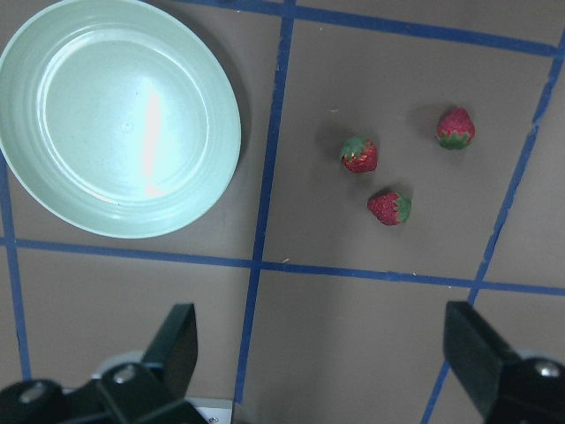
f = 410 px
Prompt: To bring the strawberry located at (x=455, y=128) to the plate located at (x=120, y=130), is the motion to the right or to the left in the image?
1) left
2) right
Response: 1

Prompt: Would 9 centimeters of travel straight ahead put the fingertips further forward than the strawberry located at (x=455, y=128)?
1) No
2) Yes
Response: 1

